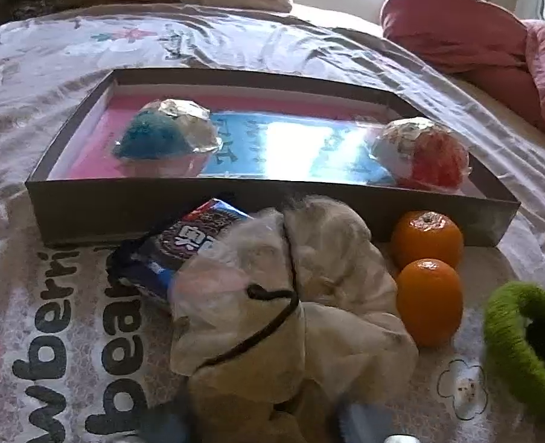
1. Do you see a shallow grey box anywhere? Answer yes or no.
yes
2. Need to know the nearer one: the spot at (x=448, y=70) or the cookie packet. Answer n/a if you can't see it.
the cookie packet
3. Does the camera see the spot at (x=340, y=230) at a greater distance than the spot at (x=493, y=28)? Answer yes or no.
no
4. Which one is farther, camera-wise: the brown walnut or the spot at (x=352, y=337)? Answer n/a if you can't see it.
n/a
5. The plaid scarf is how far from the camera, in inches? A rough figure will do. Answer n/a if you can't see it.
n/a
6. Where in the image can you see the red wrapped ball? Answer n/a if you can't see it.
(x=427, y=154)
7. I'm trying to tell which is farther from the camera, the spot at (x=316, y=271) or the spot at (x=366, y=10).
the spot at (x=366, y=10)
